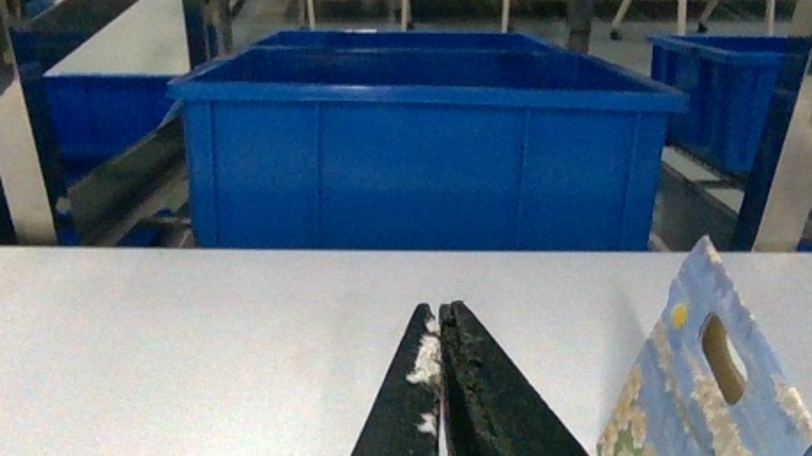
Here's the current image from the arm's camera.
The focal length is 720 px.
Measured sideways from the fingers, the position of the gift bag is 13.5 centimetres right.
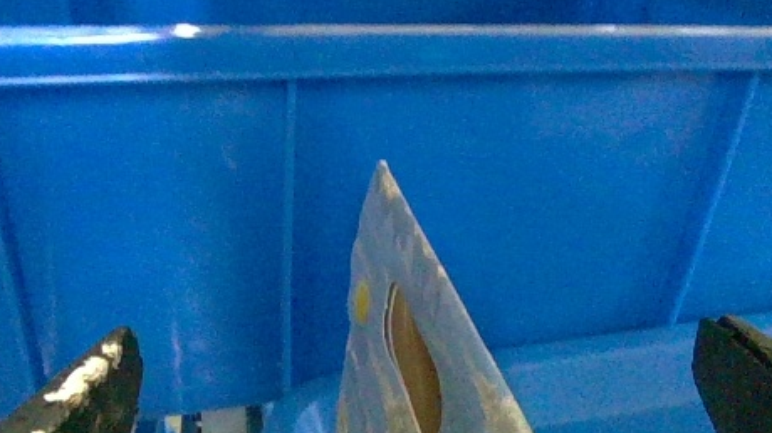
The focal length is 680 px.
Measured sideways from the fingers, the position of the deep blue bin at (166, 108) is 7.3 centimetres left.
